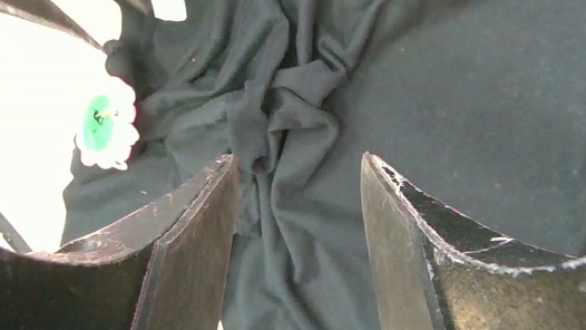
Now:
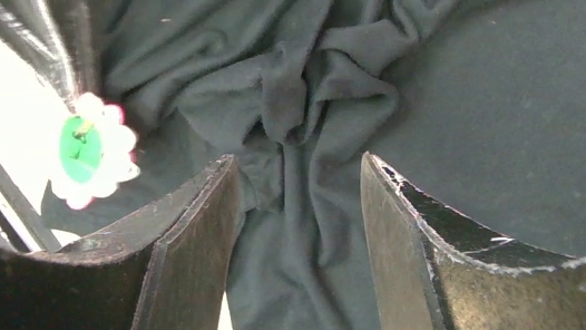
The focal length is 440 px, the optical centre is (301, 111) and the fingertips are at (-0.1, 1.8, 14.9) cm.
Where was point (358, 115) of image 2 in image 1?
[308, 145]
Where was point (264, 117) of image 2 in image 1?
[232, 147]
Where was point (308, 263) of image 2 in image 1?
[285, 281]
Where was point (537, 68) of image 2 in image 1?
[444, 82]
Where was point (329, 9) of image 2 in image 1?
[284, 50]
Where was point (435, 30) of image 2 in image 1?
[356, 63]
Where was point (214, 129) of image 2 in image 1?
[196, 163]
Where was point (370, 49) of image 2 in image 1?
[310, 84]
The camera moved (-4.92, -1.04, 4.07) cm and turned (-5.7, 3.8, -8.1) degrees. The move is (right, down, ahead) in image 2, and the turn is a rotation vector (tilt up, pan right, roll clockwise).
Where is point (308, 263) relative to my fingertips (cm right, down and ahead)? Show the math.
In image 1: (285, 281)
Lens distortion: small
With the camera's turn undone = (285, 281) rotated by (5.7, -3.8, 8.1) degrees = (237, 228)
Parallax in x = 237 - 308 = -71 px
Pixels from centre = 237 - 301 = -64 px
Depth = (focal length * move right - pixels from centre * move ahead) / parallax = (440 * (-4.92) - (-64) * 4.07) / (-71) = (-2164.8 - (-260.48)) / (-71) = -1904.32 / (-71) = 26.8 cm
Right of the camera = (x - centre x) * depth / focal length = (308 - 301) * 26.8 / 440 = 0.4 cm
Down from the camera = (y - centre y) * depth / focal length = (263 - 111) * 26.8 / 440 = 9.3 cm
Offset = (right, down, depth) - fingertips = (0.4, 9.3, 26.8) - (-0.1, 1.8, 14.9) = (0.5, 7.5, 11.9) cm
Between the fingers? no
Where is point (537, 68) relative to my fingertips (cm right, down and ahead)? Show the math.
In image 1: (444, 82)
Lens distortion: small
With the camera's turn undone = (444, 82) rotated by (5.7, -3.8, 8.1) degrees = (419, 57)
Parallax in x = 419 - 537 = -118 px
Pixels from centre = 419 - 301 = 118 px
Depth = (focal length * move right - pixels from centre * move ahead) / parallax = (440 * (-4.92) - 118 * 4.07) / (-118) = (-2164.8 - 480.26) / (-118) = -2645.06 / (-118) = 22.4 cm
Right of the camera = (x - centre x) * depth / focal length = (537 - 301) * 22.4 / 440 = 12.0 cm
Down from the camera = (y - centre y) * depth / focal length = (68 - 111) * 22.4 / 440 = -2.2 cm
Offset = (right, down, depth) - fingertips = (12.0, -2.2, 22.4) - (-0.1, 1.8, 14.9) = (12.1, -4.0, 7.5) cm
Between the fingers? no
